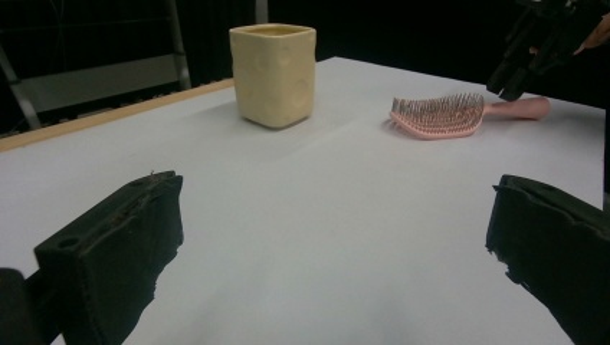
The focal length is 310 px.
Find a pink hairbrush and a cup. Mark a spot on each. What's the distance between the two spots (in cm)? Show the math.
Pink hairbrush: pixel (445, 118), depth ≈ 39.2 cm
Cup: pixel (272, 46), depth ≈ 33.0 cm
Difference in the image plane ≈ 22.1 cm
Depth difference = 39.2 − 33.0 = 6.2 cm
Distance = √(difference in the image plane² + depth difference²) = √(22.1² + 6.2²) = 23.0 cm
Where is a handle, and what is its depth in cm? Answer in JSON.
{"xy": [530, 108], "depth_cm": 41.9}
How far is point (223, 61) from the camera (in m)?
2.315
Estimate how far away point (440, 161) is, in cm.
33.3
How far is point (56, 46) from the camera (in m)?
1.431
